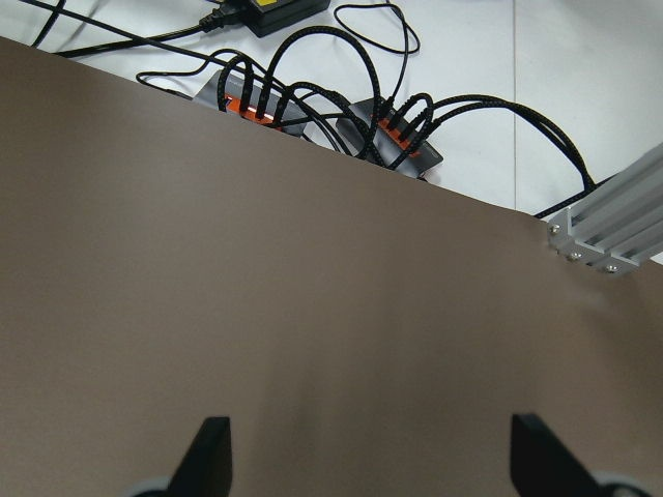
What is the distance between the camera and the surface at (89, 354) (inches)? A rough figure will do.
10 inches.
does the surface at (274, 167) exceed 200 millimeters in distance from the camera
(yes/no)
Yes.
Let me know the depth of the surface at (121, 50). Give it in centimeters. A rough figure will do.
44 centimeters.
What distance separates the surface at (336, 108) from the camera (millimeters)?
477 millimeters.
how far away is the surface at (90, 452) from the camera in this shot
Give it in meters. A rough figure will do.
0.24 meters.
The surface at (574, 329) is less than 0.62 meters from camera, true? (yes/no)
Yes.
